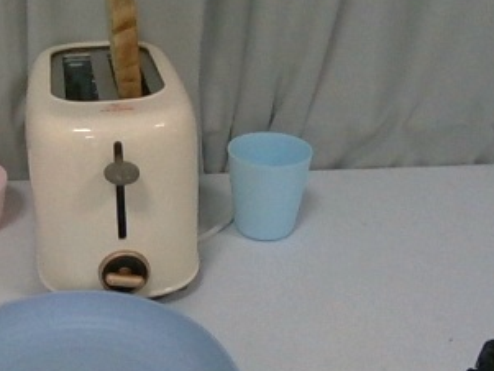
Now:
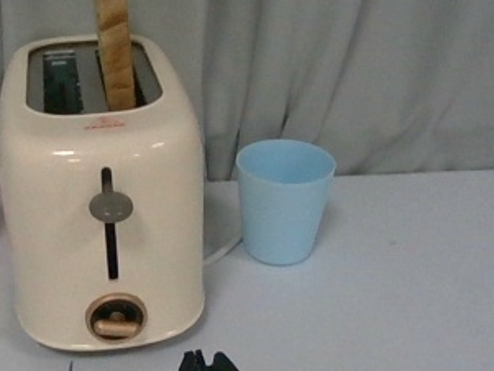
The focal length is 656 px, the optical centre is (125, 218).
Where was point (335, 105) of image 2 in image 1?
[316, 105]
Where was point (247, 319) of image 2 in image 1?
[235, 281]
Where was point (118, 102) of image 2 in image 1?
[128, 93]
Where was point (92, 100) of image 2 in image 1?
[105, 93]
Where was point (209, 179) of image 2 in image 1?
[205, 169]
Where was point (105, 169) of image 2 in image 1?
[117, 143]
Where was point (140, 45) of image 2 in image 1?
[146, 49]
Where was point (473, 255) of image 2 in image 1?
[435, 233]
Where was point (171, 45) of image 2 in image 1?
[172, 50]
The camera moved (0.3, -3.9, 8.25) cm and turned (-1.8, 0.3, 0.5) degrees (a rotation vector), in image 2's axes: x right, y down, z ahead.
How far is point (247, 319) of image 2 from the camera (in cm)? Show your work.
Match in image 1: (235, 281)
Lens distortion: small
Corrected for the turn = (235, 281) rotated by (1.8, -0.3, -0.5) degrees = (232, 259)
Disparity in y = 259 − 319 = -60 px
Pixels from centre = 259 − 218 = 41 px
Depth = (focal length × move down − pixels from centre × move ahead) / disparity = (656 × (-3.9) − 41 × 8.25) / (-60) = (-2558.4 − 338.25) / (-60) = -2896.65 / (-60) = 48.3 cm
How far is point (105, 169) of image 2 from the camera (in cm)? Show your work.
Match in image 1: (117, 143)
Lens distortion: small
Corrected for the turn = (117, 143) rotated by (1.8, -0.3, -0.5) degrees = (113, 122)
Disparity in y = 122 − 169 = -47 px
Pixels from centre = 122 − 218 = -96 px
Depth = (focal length × move down − pixels from centre × move ahead) / disparity = (656 × (-3.9) − (-96) × 8.25) / (-47) = (-2558.4 − (-792)) / (-47) = -1766.4 / (-47) = 37.6 cm
